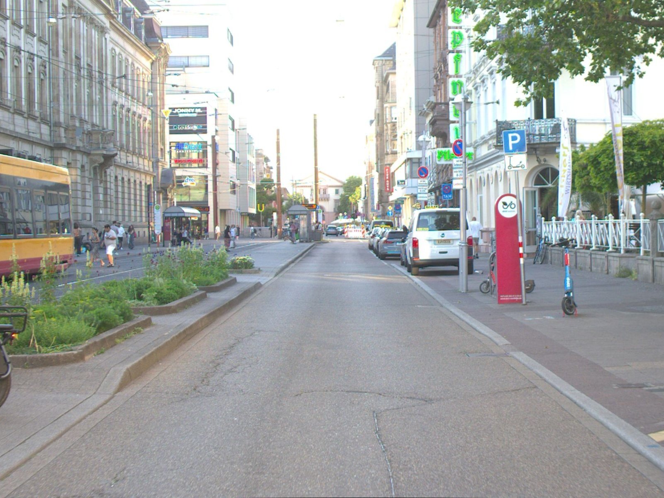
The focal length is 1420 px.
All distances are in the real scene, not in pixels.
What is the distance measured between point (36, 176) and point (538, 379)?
81.9 feet

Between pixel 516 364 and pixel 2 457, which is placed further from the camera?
pixel 516 364

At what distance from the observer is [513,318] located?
23703mm

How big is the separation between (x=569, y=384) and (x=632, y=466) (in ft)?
15.6

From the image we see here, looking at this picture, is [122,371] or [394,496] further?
[122,371]

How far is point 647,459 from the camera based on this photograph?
945 cm

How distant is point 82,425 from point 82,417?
0.95 ft

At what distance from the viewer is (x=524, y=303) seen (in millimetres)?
26604

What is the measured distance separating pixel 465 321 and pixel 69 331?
381 inches

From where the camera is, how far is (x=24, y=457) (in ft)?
31.6

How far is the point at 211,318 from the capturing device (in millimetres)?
21588

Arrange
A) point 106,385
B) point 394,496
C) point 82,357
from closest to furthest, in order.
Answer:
point 394,496, point 106,385, point 82,357

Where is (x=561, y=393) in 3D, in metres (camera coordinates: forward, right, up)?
(13.33, 2.16, -1.35)

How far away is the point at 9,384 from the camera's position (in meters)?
11.0

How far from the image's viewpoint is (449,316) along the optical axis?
2494 centimetres

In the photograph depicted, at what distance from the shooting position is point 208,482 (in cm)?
875

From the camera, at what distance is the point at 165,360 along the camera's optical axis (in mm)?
15600

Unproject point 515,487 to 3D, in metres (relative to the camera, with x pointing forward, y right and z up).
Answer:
(8.55, 1.11, -1.43)

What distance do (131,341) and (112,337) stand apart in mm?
607

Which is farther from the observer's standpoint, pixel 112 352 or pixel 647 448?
pixel 112 352

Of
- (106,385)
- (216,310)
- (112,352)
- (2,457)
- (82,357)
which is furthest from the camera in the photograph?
(216,310)

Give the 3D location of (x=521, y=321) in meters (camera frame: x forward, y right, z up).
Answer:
(22.81, 3.04, -1.17)

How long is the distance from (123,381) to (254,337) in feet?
21.4
